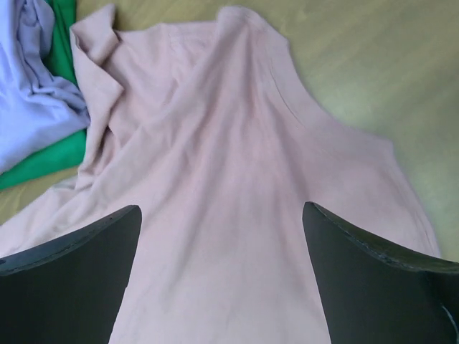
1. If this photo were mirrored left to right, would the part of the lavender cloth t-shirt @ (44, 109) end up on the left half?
no
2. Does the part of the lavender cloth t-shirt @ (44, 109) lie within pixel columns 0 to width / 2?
yes
